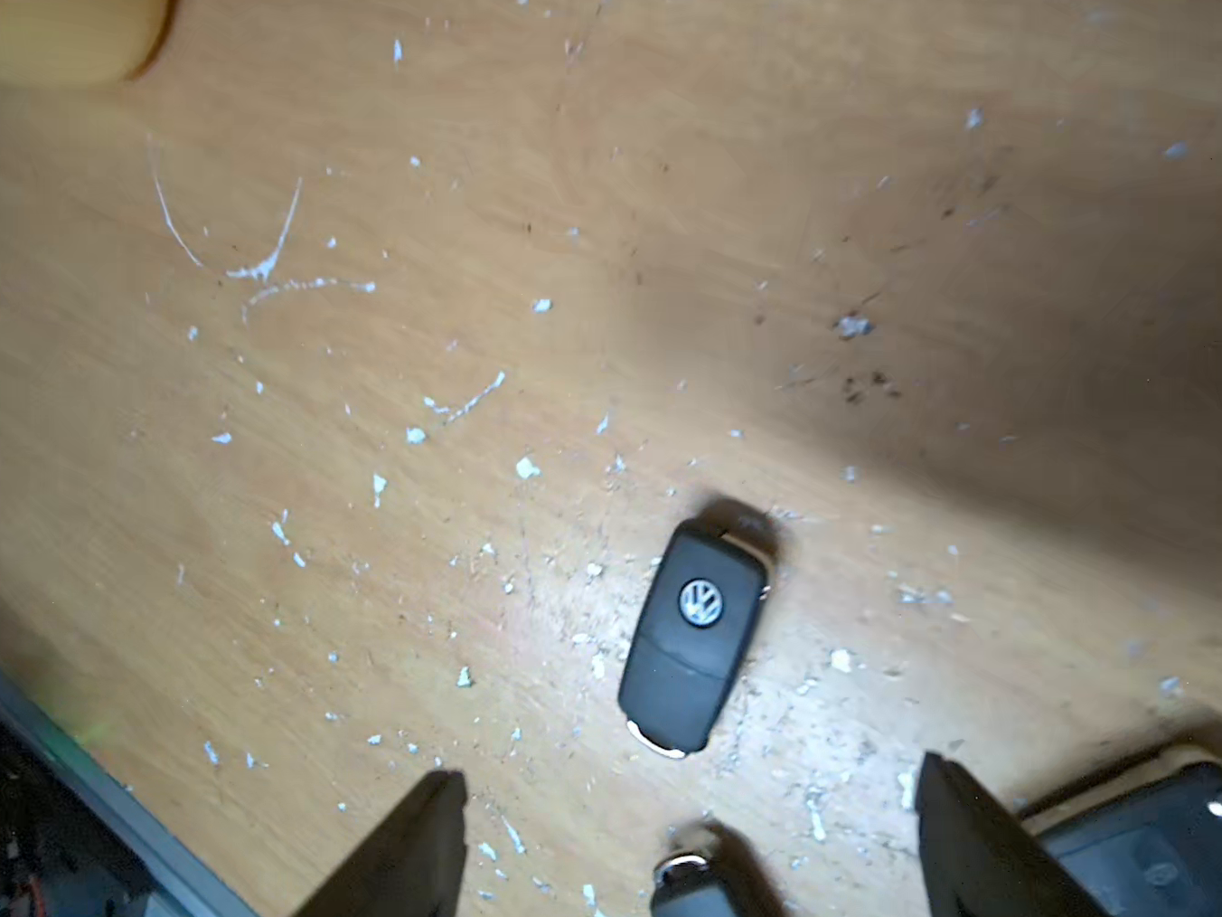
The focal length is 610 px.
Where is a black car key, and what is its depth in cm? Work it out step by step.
Location: (710, 581)
Endpoints: (649, 746), (731, 533)
Apparent size = √((731 - 649)² + (746 - 533)²) = 228 px
True size ≈ 7.0 cm
Depth = focal length · true size / apparent size = 610 · 7.0 / 228 = 18.7 cm
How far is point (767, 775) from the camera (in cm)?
19.0
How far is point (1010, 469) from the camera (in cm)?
16.2
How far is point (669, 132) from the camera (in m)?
0.189
